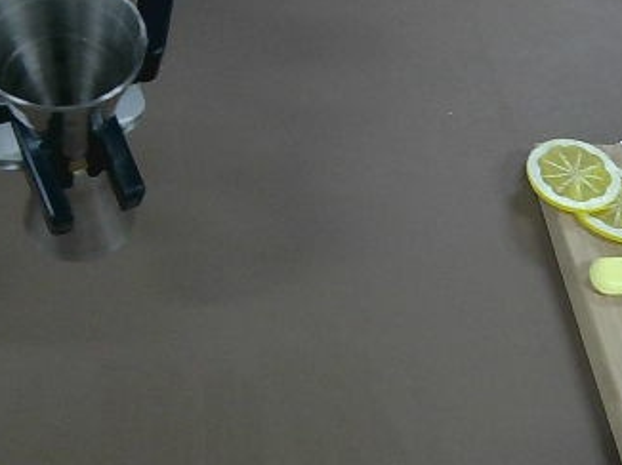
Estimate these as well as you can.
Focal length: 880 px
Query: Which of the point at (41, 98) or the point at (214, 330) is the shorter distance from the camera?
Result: the point at (41, 98)
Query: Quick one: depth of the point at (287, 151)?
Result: 54.0cm
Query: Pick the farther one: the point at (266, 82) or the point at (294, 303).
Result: the point at (266, 82)
